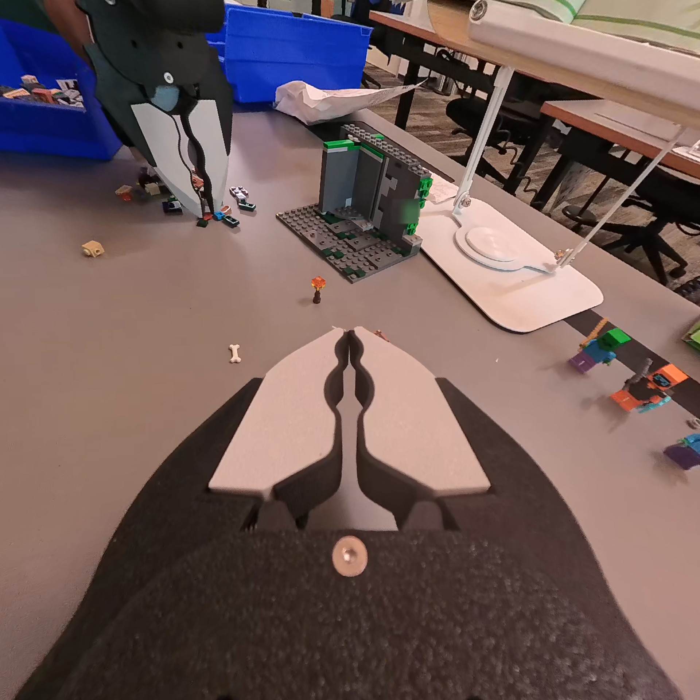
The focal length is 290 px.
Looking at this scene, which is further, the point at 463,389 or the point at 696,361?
the point at 696,361

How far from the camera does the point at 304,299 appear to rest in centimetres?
25.1

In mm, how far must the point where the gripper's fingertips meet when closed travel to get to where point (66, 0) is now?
301

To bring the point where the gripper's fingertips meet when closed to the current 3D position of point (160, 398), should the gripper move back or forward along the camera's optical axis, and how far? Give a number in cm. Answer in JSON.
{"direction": "forward", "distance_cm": 3.5}

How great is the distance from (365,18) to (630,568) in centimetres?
394.3

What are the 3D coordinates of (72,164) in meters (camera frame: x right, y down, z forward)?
(-0.303, -0.203, 0.321)

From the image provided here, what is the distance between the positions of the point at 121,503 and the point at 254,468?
5.05 inches

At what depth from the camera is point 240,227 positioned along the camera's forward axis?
29.9cm

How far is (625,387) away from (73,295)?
0.414 meters

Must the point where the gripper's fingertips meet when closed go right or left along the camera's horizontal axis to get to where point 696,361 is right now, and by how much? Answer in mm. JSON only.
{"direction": "right", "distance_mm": 332}

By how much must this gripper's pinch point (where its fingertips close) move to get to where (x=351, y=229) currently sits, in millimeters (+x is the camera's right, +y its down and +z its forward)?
(2, -123, 176)

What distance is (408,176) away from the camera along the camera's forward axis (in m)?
0.269

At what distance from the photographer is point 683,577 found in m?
0.163

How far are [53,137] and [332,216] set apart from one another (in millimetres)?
296

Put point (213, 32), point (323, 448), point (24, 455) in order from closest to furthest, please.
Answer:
point (323, 448), point (24, 455), point (213, 32)

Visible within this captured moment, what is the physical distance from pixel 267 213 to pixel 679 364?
43.4cm

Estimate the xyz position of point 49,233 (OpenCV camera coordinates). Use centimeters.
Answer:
(-25.7, -10.0, 25.1)

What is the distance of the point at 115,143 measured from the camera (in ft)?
1.130

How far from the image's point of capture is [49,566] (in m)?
0.127

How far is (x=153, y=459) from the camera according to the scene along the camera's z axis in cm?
15.9

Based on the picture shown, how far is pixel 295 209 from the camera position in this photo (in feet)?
1.084

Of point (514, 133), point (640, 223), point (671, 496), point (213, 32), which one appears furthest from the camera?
point (640, 223)

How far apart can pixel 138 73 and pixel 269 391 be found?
0.893 ft

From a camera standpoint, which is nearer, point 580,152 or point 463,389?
point 463,389

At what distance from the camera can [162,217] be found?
29.0cm

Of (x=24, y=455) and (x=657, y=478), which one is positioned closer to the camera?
(x=24, y=455)

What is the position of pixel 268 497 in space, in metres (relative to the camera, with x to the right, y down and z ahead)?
(-0.018, 0.032, 0.063)
